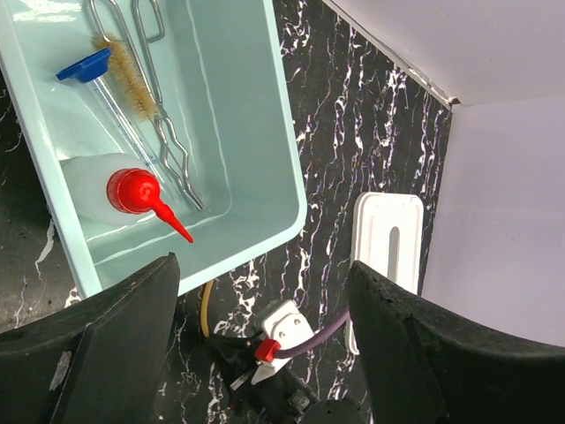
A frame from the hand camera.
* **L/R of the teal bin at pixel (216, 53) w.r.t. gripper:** left
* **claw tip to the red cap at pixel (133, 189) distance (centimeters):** 14.9
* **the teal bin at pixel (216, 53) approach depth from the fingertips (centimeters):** 28.9
